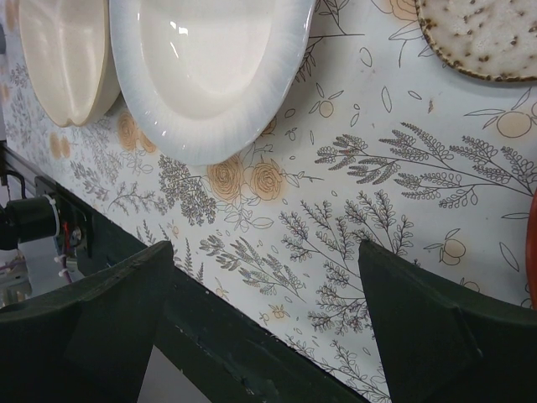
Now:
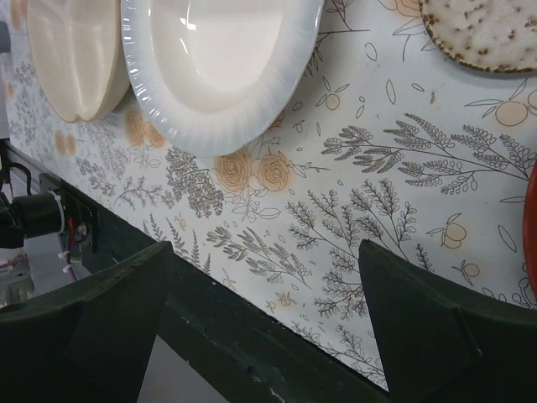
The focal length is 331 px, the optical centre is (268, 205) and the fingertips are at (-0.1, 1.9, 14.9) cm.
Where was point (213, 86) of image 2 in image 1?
[204, 90]
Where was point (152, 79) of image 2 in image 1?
[141, 83]
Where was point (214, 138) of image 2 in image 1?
[203, 146]
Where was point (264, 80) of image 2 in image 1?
[254, 86]
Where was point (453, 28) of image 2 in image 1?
[452, 33]
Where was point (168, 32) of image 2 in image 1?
[158, 36]
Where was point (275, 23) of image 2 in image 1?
[265, 27]
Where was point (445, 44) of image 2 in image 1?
[444, 51]
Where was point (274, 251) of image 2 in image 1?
[267, 262]
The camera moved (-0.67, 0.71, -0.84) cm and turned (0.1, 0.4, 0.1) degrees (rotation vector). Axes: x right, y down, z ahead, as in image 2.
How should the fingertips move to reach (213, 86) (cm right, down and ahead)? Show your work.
Match in image 1: (204, 90)
Lens distortion: small
With the camera's turn undone = (204, 90) rotated by (-0.1, -0.4, -0.1) degrees = (201, 91)
Disparity in x = 201 - 213 = -12 px
Pixels from centre = 201 - 268 = -67 px
Depth = (focal length * move right - pixels from centre * move ahead) / disparity = (331 * (-0.67) - (-67) * (-0.84)) / (-12) = (-221.77 - 56.28) / (-12) = -278.05 / (-12) = 23.2 cm
Right of the camera = (x - centre x) * depth / focal length = (213 - 268) * 23.2 / 331 = -3.9 cm
Down from the camera = (y - centre y) * depth / focal length = (86 - 205) * 23.2 / 331 = -8.3 cm
Offset = (right, down, depth) - fingertips = (-3.9, -8.3, 23.2) - (-0.1, 1.9, 14.9) = (-3.8, -10.2, 8.3) cm
Would the fingertips close on that exact spot? no
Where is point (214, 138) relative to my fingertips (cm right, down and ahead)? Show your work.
Match in image 1: (203, 146)
Lens distortion: small
With the camera's turn undone = (203, 146) rotated by (-0.1, -0.4, -0.1) degrees = (201, 147)
Disparity in x = 201 - 214 = -13 px
Pixels from centre = 201 - 268 = -67 px
Depth = (focal length * move right - pixels from centre * move ahead) / disparity = (331 * (-0.67) - (-67) * (-0.84)) / (-13) = (-221.77 - 56.28) / (-13) = -278.05 / (-13) = 21.4 cm
Right of the camera = (x - centre x) * depth / focal length = (214 - 268) * 21.4 / 331 = -3.5 cm
Down from the camera = (y - centre y) * depth / focal length = (138 - 205) * 21.4 / 331 = -4.3 cm
Offset = (right, down, depth) - fingertips = (-3.5, -4.3, 21.4) - (-0.1, 1.9, 14.9) = (-3.4, -6.2, 6.5) cm
Would the fingertips close on that exact spot? no
